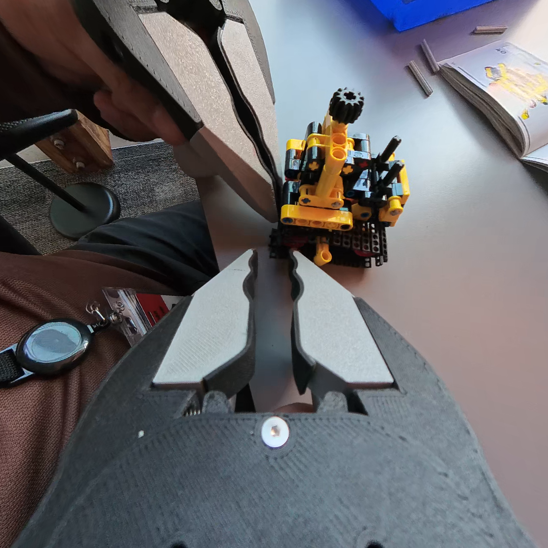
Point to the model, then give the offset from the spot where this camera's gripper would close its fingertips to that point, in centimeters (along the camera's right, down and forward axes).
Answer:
(335, 184), offset (3.2, -3.3, -3.4)

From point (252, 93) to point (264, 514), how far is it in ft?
0.533

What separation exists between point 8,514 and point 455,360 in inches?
9.51

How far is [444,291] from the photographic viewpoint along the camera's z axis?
0.529ft

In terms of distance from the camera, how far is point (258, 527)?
0.038m

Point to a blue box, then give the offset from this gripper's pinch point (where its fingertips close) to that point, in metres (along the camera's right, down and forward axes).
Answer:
(429, 11), offset (0.154, -0.244, 0.074)

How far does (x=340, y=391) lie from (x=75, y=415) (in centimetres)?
15.3

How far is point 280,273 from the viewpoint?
0.154 metres

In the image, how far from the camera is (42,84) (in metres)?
0.144

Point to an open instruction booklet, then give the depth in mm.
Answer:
(498, 98), 199 mm

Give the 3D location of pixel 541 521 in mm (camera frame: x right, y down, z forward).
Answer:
(149, 138, 128)

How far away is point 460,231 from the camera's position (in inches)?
6.93

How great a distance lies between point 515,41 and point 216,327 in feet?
1.384

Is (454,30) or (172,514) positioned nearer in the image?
(172,514)

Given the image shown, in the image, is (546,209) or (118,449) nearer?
(118,449)

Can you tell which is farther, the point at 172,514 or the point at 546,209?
the point at 546,209

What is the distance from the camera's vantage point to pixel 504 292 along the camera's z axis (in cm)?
16.5

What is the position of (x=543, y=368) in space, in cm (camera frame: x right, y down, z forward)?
(17.9, 6.3, 15.3)

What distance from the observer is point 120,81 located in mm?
114

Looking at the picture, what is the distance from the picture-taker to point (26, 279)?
0.484 feet
